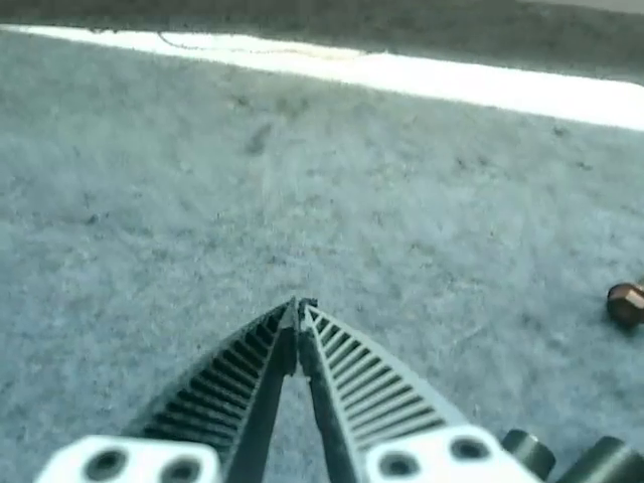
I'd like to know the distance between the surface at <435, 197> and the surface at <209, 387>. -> 18.6 cm
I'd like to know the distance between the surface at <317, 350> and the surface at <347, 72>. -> 25.2 cm
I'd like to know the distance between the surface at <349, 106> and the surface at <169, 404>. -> 24.2 cm
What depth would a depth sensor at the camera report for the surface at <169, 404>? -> 8.7 cm
